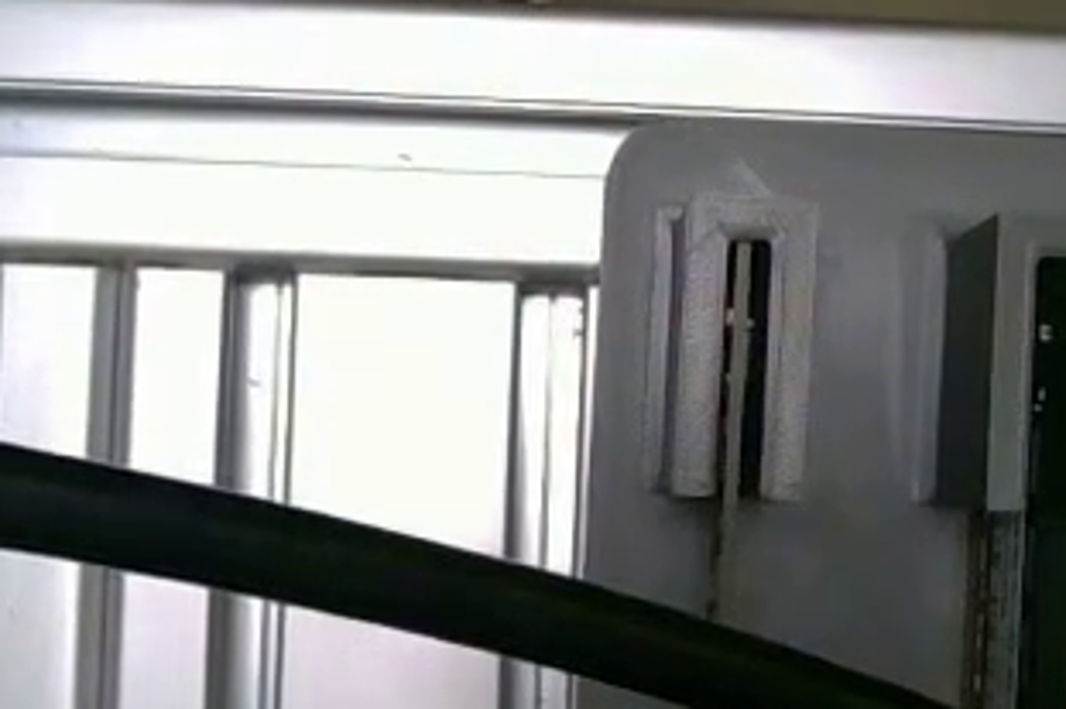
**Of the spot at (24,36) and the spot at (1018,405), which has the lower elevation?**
spot at (24,36)

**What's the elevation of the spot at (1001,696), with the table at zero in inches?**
0.9

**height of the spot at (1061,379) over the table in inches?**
1.4

